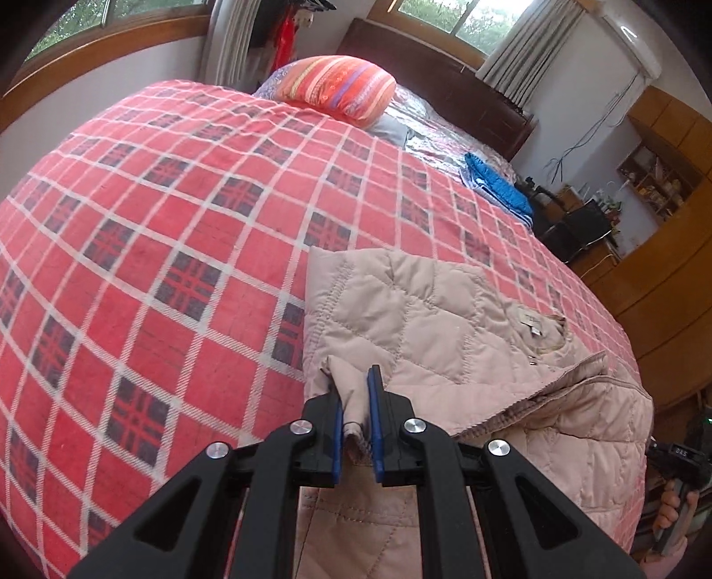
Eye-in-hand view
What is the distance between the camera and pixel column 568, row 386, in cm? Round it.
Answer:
16
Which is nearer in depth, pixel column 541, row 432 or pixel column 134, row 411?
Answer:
pixel column 134, row 411
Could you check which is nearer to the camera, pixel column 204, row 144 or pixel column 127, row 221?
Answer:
pixel column 127, row 221
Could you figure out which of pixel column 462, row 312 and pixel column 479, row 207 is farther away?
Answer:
pixel column 479, row 207
